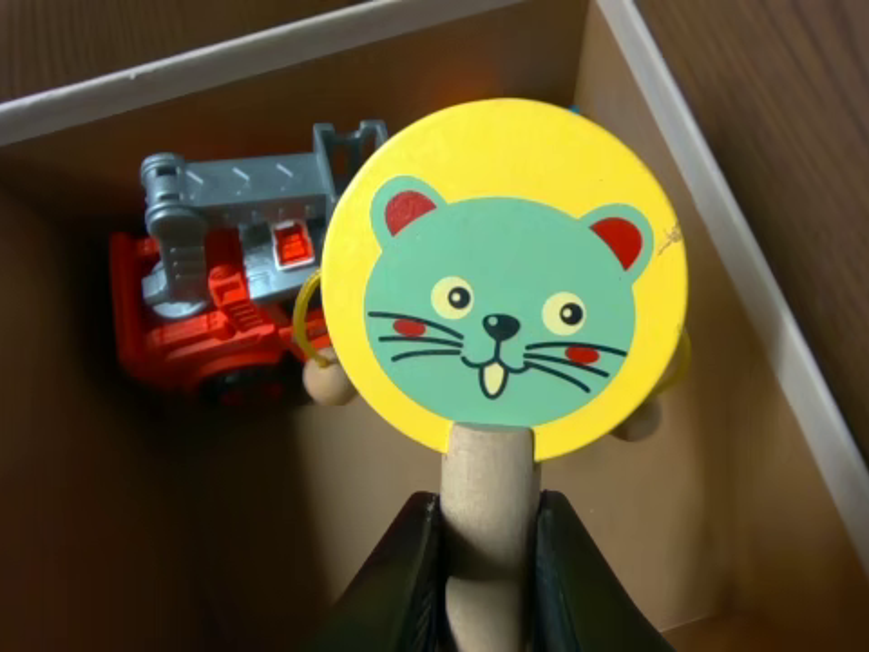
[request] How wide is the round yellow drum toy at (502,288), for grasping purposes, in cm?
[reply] 5 centimetres
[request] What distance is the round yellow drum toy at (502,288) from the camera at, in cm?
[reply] 8 centimetres
